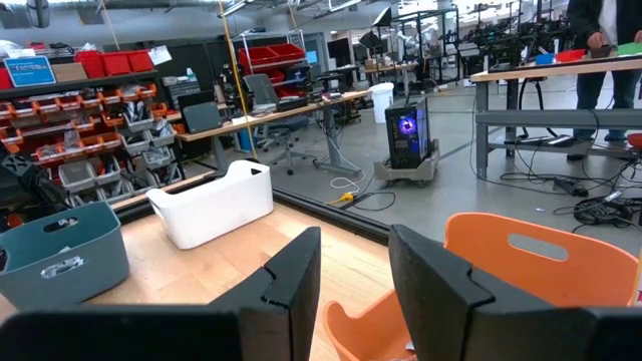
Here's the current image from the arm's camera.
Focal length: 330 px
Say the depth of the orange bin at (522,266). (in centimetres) 29.1 cm
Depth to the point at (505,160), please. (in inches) 115.1 in
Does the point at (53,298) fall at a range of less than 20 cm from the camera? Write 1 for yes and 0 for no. 0
